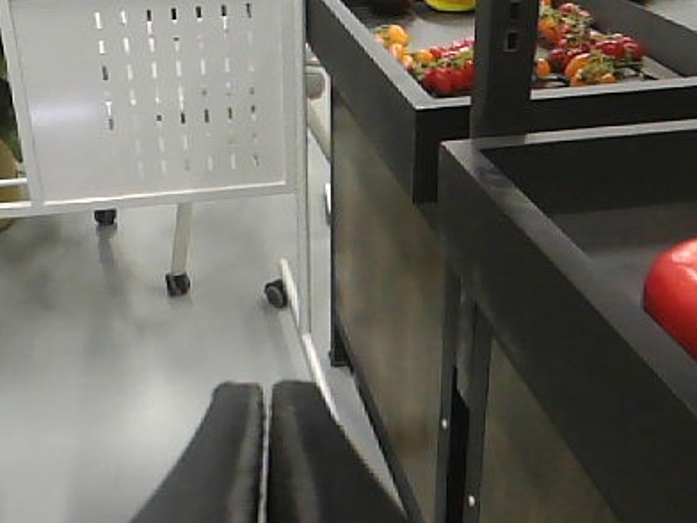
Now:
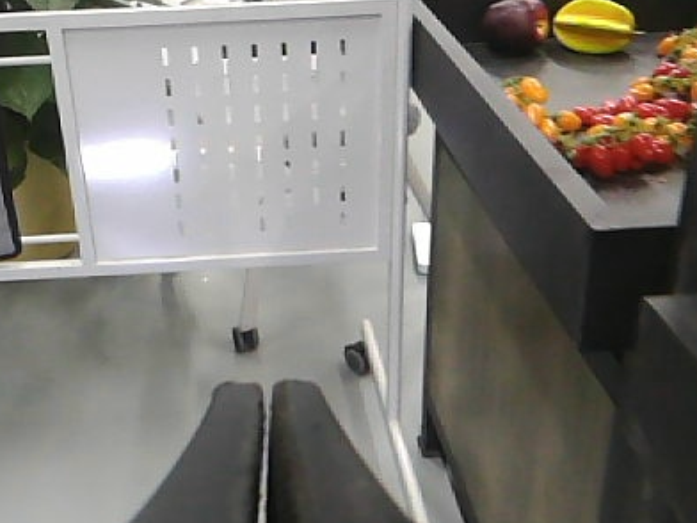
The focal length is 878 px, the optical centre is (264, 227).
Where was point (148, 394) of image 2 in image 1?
[92, 333]
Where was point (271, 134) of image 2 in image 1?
[191, 86]
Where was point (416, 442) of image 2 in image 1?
[327, 355]
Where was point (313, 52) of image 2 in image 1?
[224, 14]
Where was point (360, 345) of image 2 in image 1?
[278, 283]
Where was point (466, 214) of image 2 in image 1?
[353, 143]
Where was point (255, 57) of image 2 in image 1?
[174, 19]
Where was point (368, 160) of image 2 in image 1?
[274, 107]
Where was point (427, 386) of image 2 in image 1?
[334, 304]
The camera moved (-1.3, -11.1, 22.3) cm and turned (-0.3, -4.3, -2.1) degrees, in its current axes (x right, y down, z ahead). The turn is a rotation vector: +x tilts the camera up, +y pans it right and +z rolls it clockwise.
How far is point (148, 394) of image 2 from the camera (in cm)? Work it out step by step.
In image 1: (92, 333)
Lens distortion: small
Without the rotation = (92, 333) rotated by (0.3, 4.3, 2.1) degrees = (156, 322)
Parallax in y = 322 - 394 = -72 px
Pixels from centre = 322 - 227 = 95 px
Depth = (focal length * move down - pixels from centre * move ahead) / parallax = (878 * (-11.1) - 95 * 22.3) / (-72) = (-9745.8 - 2118.5) / (-72) = -11864.3 / (-72) = 164.8 cm
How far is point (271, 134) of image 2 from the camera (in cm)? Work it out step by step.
In image 1: (191, 86)
Lens distortion: small
Without the rotation = (191, 86) rotated by (0.3, 4.3, 2.1) degrees = (262, 80)
Parallax in y = 80 - 134 = -54 px
Pixels from centre = 80 - 227 = -147 px
Depth = (focal length * move down - pixels from centre * move ahead) / parallax = (878 * (-11.1) - (-147) * 22.3) / (-54) = (-9745.8 - (-3278.1)) / (-54) = -6467.7 / (-54) = 119.8 cm
